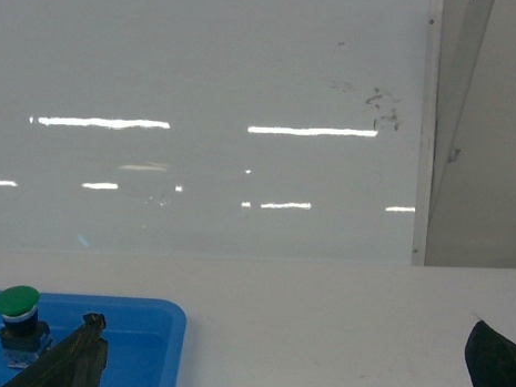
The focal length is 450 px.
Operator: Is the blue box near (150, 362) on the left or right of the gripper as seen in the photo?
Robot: Left
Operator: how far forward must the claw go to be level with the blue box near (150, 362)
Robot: 9.5 in
